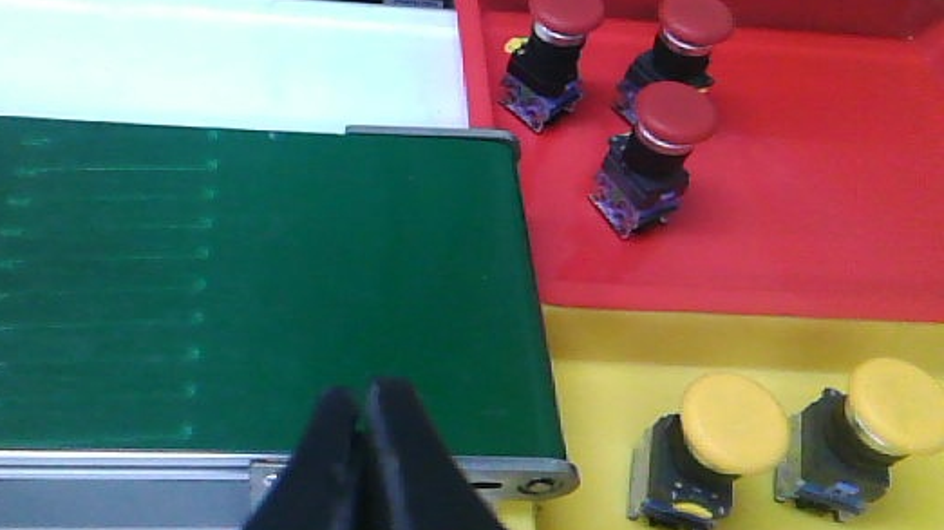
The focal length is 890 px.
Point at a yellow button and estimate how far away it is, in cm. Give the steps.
Location: (733, 420)
Edge pixels: (682, 424), (787, 424)
Span in pixels = 787 - 682 = 105 px
True span ≈ 3.6 cm
Depth = focal length × true span / span in pixels = 890 × 3.6 / 105 = 30.5 cm
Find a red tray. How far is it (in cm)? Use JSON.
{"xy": [812, 205], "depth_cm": 47.8}
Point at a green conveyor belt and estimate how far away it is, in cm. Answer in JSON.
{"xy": [78, 284], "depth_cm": 33.5}
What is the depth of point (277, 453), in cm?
30.2
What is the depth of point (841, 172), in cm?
49.5
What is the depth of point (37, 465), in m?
0.297
